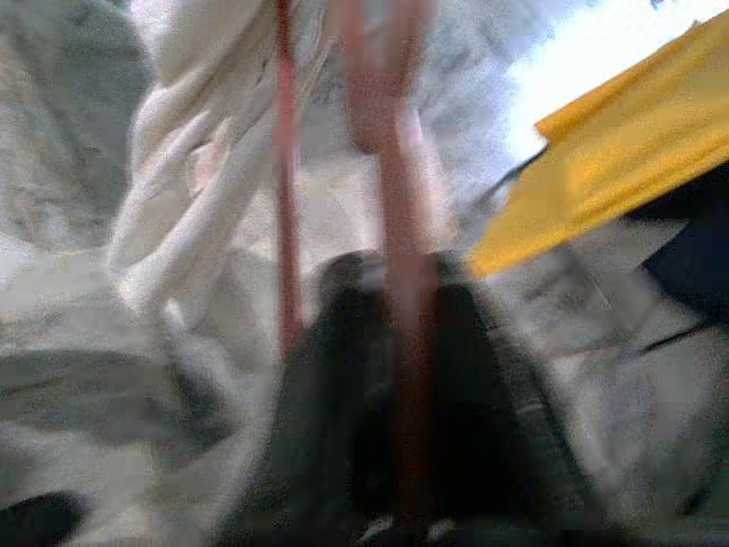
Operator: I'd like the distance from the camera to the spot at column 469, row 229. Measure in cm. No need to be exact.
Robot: 109 cm.
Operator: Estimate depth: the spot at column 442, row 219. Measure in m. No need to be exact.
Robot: 1.07 m.
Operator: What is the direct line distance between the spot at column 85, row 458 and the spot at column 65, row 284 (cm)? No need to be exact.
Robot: 25 cm.
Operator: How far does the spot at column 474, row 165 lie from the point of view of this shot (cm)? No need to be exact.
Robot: 118 cm.
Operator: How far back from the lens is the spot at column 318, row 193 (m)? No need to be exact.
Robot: 0.94 m.
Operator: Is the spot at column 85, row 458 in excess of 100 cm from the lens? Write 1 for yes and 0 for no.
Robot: 0
